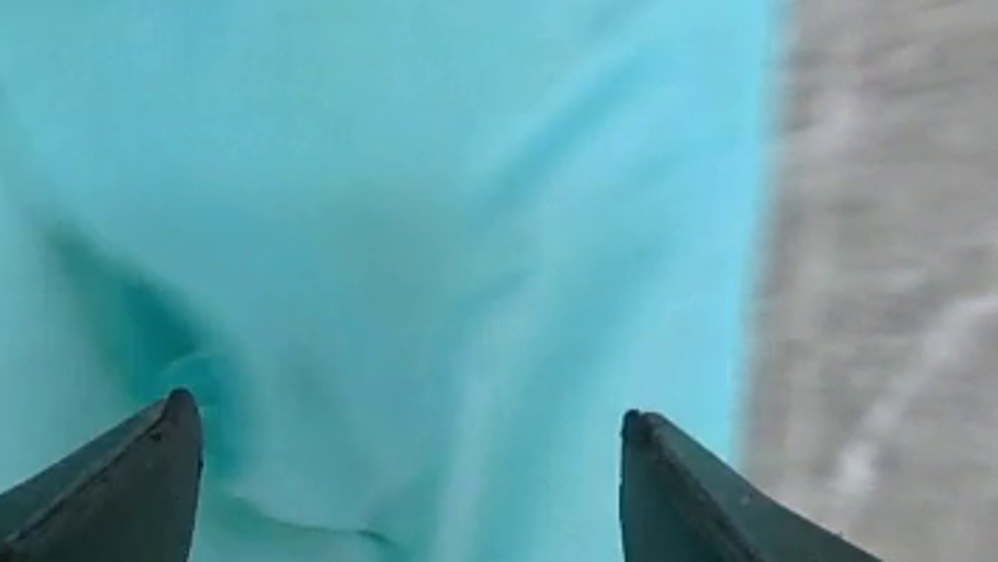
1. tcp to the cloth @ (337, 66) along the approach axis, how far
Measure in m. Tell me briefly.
Around 0.143 m forward.
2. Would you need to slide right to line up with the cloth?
No
